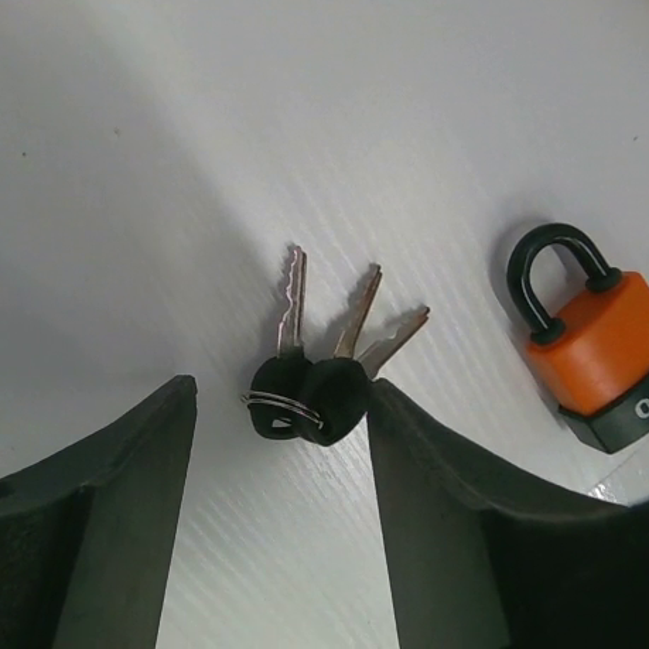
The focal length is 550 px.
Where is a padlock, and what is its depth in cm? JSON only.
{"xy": [620, 366], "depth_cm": 16.6}
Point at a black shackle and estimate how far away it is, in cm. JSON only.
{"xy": [604, 277], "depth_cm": 17.1}
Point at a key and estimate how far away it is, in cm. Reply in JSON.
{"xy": [270, 400], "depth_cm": 14.5}
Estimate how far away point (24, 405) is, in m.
0.143
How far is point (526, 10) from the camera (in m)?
0.162
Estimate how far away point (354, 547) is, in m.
0.176
